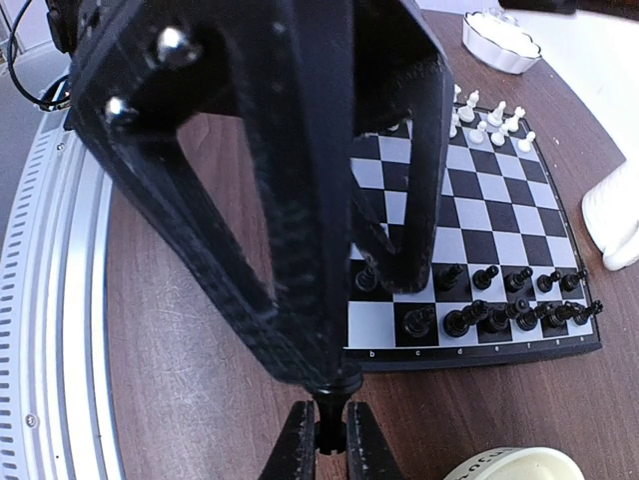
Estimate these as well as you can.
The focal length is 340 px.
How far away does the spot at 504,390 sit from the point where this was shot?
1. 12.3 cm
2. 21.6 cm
2.
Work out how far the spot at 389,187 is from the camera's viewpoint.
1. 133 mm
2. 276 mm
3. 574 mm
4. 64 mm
2.
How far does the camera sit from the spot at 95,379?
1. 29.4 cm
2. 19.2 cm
2.
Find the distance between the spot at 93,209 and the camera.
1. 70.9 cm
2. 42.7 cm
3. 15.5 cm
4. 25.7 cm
4.
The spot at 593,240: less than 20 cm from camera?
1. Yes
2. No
2.
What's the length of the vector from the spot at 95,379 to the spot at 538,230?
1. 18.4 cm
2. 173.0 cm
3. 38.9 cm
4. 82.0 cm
3.
